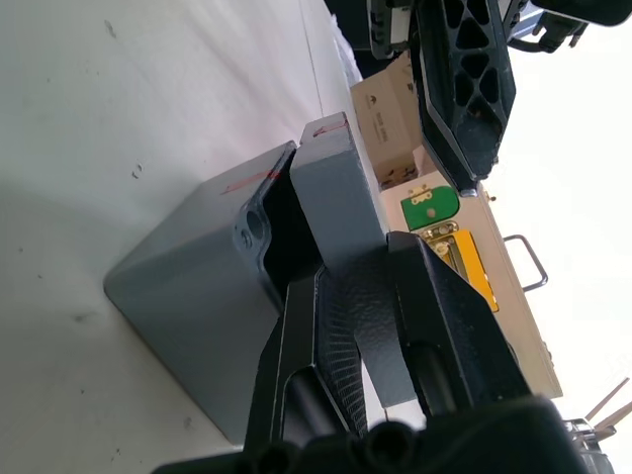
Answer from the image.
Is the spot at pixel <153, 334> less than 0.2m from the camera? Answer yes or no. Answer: yes
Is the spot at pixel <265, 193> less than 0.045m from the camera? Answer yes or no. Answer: no
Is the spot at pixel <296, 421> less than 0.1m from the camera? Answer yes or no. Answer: yes
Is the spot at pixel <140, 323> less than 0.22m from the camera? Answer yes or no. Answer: yes
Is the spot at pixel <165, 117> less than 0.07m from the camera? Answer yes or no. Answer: no
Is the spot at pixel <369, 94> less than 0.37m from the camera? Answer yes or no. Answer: no
